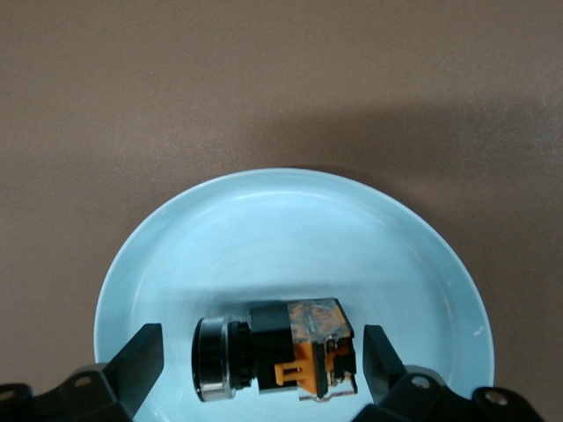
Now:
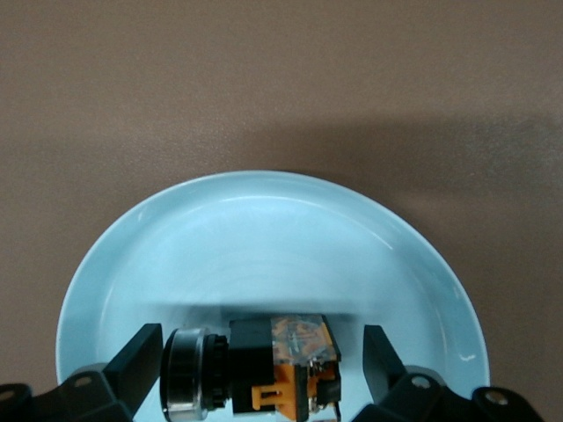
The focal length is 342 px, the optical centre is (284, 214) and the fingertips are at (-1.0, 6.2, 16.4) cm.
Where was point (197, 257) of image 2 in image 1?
[216, 251]
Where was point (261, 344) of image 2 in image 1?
[280, 327]
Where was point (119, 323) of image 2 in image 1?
[148, 316]
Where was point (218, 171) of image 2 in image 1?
[230, 172]
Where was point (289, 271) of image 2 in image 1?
[303, 259]
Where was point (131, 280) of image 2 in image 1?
[157, 277]
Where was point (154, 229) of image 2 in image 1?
[175, 228]
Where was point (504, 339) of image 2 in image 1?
[507, 313]
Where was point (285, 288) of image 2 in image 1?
[300, 275]
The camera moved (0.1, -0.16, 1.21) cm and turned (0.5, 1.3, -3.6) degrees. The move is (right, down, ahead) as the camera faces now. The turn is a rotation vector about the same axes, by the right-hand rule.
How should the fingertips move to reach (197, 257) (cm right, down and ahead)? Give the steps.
Same point in image 1: (216, 251)
Lens distortion: small
Corrected for the turn = (216, 251) rotated by (-0.5, -1.3, 3.6) degrees = (206, 250)
Disparity in x = 206 − 197 = 9 px, too small to triangulate
Depth by eye ≈ 14.9 cm
Right of the camera = (x − centre x) × depth / focal length = (197 − 284) × 14.9 / 342 = -3.8 cm
Down from the camera = (y − centre y) × depth / focal length = (257 − 214) × 14.9 / 342 = 1.9 cm
Offset = (right, down, depth) − fingertips = (-3.8, 1.9, 14.9) − (-1.0, 6.2, 16.4) = (-2.8, -4.3, -1.5) cm
Between the fingers? no
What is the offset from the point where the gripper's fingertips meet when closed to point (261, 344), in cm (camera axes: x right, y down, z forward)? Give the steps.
Same point in image 1: (280, 327)
Lens distortion: small
Corrected for the turn = (280, 327) rotated by (-0.5, -1.3, 3.6) degrees = (265, 330)
Disparity in y = 330 − 344 = -14 px
Pixels from centre = 330 − 214 = 116 px
Depth = (focal length × move down − pixels from centre × move ahead) / disparity = (342 × (-0.16) − 116 × 1.21) / (-14) = (-54.72 − 140.36) / (-14) = -195.08 / (-14) = 13.9 cm
Right of the camera = (x − centre x) × depth / focal length = (261 − 284) × 13.9 / 342 = -0.9 cm
Down from the camera = (y − centre y) × depth / focal length = (344 − 214) × 13.9 / 342 = 5.3 cm
Offset = (right, down, depth) − fingertips = (-0.9, 5.3, 13.9) − (-1.0, 6.2, 16.4) = (0.1, -0.9, -2.5) cm
Between the fingers? maybe
